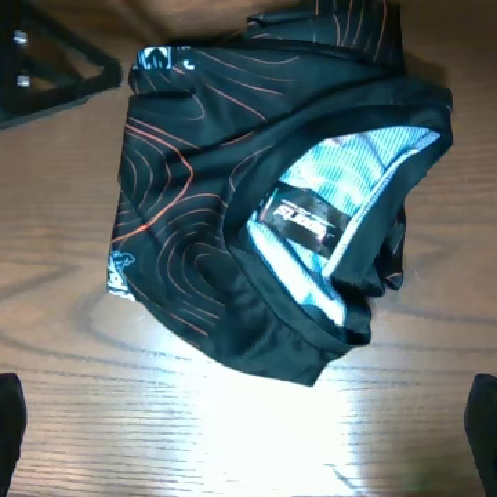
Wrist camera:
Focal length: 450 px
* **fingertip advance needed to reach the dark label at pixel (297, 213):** 19.3 centimeters
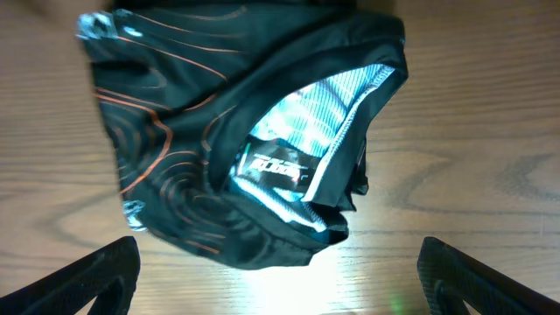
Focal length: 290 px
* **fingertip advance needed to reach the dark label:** 9.9 centimeters
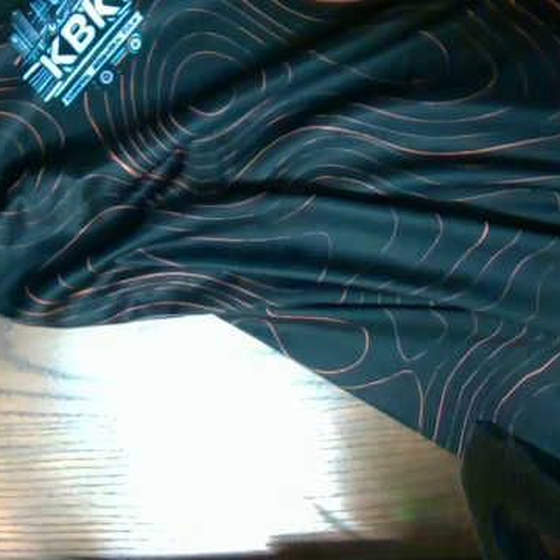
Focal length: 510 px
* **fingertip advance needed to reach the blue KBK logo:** 22.1 centimeters
